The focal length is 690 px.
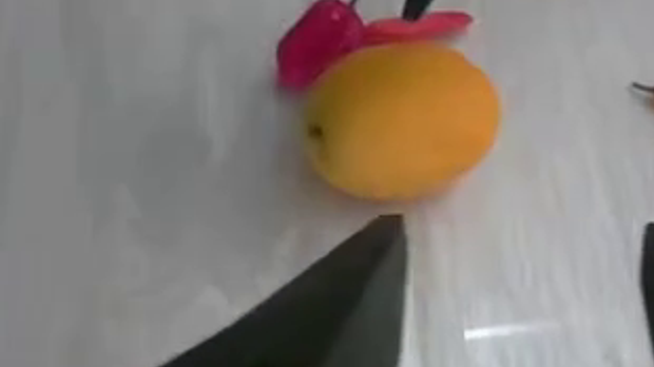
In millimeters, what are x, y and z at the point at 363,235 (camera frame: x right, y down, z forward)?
(6, 7, 99)

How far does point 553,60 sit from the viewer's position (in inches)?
12.46

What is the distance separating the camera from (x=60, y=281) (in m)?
0.24

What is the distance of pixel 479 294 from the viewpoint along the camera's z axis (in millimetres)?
263

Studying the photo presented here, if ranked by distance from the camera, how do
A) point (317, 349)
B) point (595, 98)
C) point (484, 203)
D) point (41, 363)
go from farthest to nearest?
point (595, 98)
point (484, 203)
point (41, 363)
point (317, 349)

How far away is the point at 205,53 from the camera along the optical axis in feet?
0.94

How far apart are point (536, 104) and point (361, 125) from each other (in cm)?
11.4

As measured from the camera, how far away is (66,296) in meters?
0.24

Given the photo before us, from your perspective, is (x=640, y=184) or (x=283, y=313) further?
(x=640, y=184)

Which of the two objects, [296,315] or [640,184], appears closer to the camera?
[296,315]

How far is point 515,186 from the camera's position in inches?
11.21

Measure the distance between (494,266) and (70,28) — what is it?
0.19 meters

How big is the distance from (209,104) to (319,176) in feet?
0.17

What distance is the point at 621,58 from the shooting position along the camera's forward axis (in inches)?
12.80

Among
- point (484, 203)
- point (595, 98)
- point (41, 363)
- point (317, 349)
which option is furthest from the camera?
point (595, 98)

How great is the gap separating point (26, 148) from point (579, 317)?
213mm

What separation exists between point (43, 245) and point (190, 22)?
0.337 feet

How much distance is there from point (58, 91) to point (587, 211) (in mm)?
215

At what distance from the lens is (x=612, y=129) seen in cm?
30.6

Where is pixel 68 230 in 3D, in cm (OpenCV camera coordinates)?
(-8.4, 1.5, 25.0)

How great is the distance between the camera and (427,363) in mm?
250

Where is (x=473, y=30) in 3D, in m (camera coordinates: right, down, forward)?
(0.070, -0.073, 0.315)

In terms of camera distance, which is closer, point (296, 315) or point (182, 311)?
point (296, 315)
